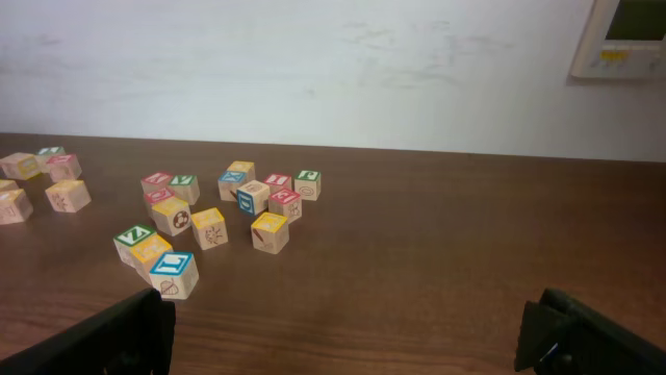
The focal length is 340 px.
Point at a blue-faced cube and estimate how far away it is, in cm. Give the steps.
Location: (174, 274)
Edges: (150, 276), (198, 276)
Apparent size = 198 − 150 = 48 px
Real size ≈ 4.2 cm
Distance = focal length × real size ÷ apparent size = 340 × 4.2 ÷ 48 = 29.8 cm
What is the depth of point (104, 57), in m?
0.58
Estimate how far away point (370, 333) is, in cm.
28.2
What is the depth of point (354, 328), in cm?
28.7
